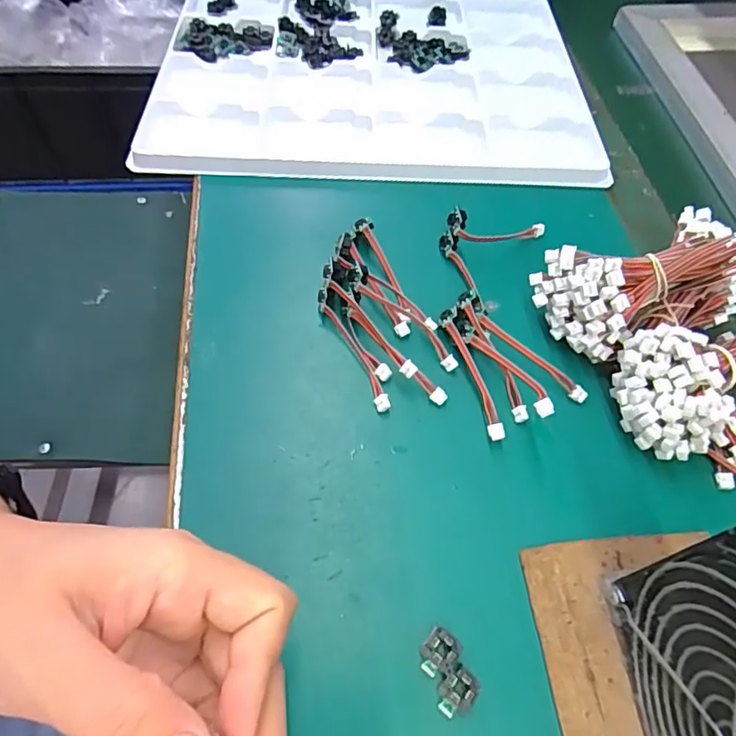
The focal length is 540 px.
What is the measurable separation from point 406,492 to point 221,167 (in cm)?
27.0

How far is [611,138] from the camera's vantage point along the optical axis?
443mm

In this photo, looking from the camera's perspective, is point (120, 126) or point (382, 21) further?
point (120, 126)

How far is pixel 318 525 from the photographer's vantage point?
0.886 ft

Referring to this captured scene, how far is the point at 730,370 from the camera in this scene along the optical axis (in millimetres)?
291

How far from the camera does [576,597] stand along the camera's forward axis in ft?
0.841

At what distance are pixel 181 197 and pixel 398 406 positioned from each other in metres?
0.596

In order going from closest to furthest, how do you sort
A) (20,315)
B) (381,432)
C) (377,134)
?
(381,432) < (377,134) < (20,315)

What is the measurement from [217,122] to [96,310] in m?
0.352

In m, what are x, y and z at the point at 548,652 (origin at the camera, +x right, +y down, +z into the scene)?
(0.080, 0.126, 0.245)

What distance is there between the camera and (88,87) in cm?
84.7

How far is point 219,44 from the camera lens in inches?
18.44

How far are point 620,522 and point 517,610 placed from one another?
7.1 cm

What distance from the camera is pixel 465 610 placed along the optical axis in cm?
25.0

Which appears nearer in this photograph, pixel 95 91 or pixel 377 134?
pixel 377 134

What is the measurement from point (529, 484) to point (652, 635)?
8.5 cm

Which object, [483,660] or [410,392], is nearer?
[483,660]

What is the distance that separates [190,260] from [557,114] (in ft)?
1.067

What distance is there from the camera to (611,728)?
231mm

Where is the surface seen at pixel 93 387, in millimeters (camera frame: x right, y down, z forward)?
(-347, 23, 690)

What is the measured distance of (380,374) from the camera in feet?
1.018

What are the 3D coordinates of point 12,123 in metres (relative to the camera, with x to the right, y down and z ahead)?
(-0.593, -0.409, 0.891)

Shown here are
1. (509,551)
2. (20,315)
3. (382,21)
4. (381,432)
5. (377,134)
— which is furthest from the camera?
(20,315)
